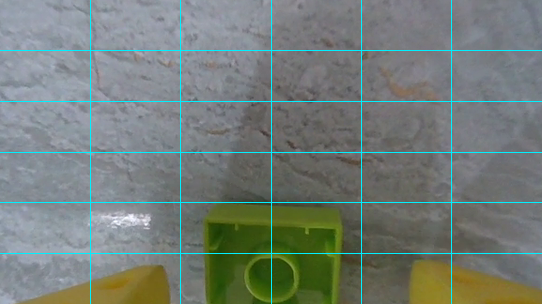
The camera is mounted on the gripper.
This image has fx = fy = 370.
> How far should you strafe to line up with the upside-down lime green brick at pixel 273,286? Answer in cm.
0.4 to the left
